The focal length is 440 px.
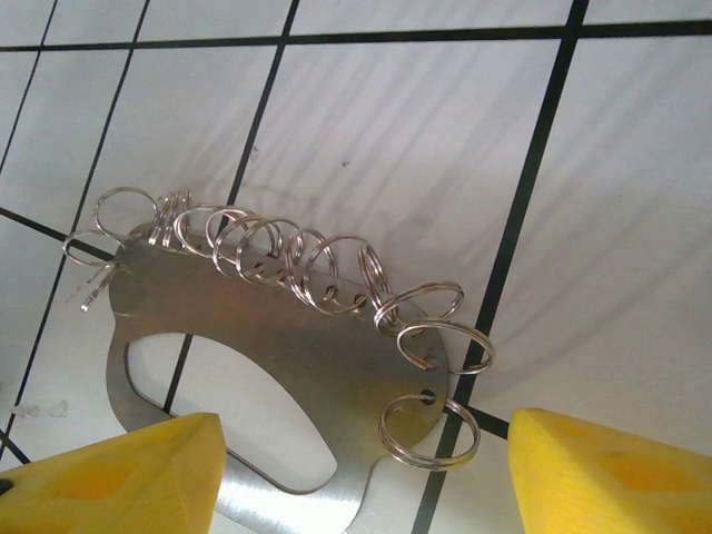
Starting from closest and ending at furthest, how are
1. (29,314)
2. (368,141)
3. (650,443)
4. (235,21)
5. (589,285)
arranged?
(650,443)
(589,285)
(368,141)
(235,21)
(29,314)

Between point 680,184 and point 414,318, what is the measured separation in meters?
0.068

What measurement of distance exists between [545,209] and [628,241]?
0.063 feet

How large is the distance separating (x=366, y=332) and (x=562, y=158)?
6.8 centimetres

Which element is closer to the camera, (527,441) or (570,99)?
(527,441)

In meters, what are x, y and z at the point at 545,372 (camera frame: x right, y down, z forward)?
(0.044, 0.023, 0.101)

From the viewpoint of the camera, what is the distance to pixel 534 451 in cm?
8.0

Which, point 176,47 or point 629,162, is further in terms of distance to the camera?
point 176,47

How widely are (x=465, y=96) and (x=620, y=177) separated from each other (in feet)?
0.153

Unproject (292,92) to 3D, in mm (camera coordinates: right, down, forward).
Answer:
(-23, -63, 155)

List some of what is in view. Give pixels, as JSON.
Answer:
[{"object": "keyring", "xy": [279, 368]}]

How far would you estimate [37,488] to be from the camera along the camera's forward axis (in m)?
0.063

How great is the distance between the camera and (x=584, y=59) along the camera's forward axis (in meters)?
0.108

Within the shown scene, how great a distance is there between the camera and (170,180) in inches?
7.11

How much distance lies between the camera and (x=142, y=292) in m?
0.175

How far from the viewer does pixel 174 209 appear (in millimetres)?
176

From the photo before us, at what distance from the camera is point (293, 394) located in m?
0.133

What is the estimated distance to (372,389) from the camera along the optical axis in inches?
4.74
